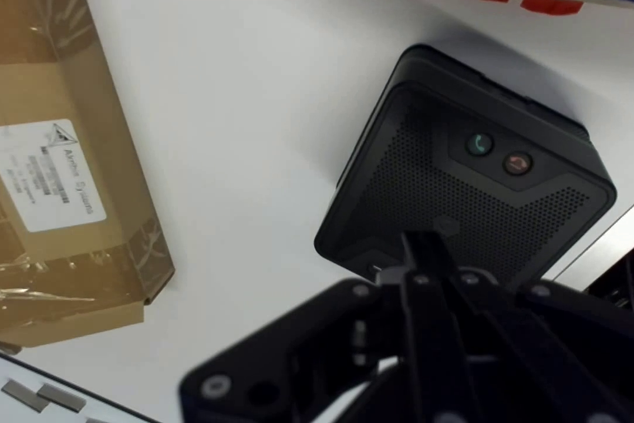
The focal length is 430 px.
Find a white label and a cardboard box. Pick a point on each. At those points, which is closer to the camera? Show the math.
White label: at (33, 148), depth ~ 27.7 cm
Cardboard box: at (67, 265), depth ~ 32.2 cm
Compare the depths: 27.7 < 32.2
Closer to the camera: white label
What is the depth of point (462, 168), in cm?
21.0
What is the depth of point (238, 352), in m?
0.10
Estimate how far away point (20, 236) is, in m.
0.30
